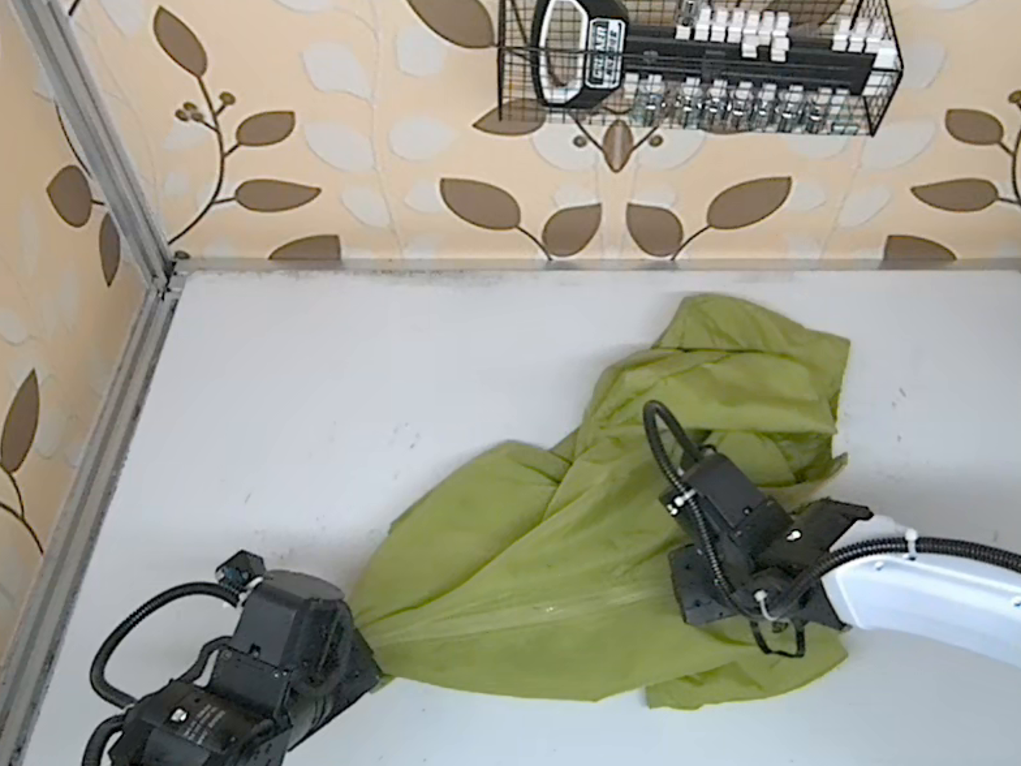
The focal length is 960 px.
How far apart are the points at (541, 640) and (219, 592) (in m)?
0.293
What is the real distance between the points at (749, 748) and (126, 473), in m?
0.707
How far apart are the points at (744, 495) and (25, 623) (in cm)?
75.2
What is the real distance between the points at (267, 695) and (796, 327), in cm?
76.6
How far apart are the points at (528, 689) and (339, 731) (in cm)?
18.3
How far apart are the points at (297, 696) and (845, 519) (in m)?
0.393
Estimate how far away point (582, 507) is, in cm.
90.8
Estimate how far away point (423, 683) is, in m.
0.869
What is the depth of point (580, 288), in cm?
121.5
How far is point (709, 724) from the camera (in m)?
0.864
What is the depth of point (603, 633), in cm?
87.6
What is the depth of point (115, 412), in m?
1.148
